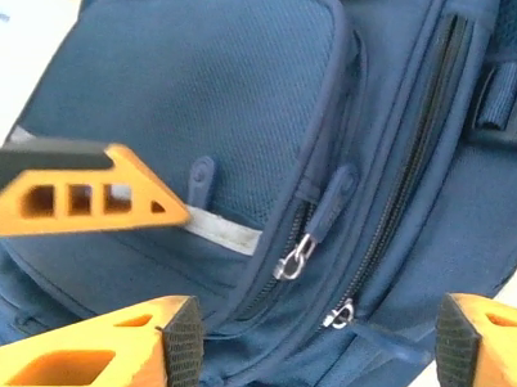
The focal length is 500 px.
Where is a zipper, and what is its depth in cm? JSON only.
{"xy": [454, 30], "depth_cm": 17.2}
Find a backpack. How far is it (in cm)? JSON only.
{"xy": [349, 43], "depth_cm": 17.2}
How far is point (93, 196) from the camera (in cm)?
16.3
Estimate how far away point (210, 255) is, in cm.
17.3
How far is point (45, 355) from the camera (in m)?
0.069
